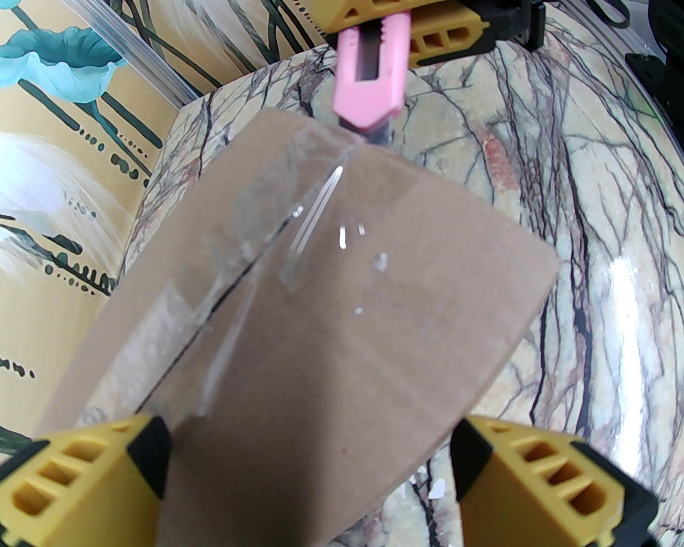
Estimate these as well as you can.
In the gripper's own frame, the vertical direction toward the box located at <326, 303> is up.
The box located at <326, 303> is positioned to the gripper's right.
